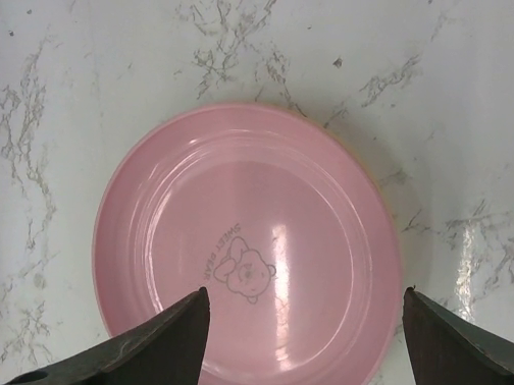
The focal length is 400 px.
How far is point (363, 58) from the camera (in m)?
0.23
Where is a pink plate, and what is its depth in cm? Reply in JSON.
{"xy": [238, 201], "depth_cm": 25.8}
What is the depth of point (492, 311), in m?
0.23
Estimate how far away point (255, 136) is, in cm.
24.2
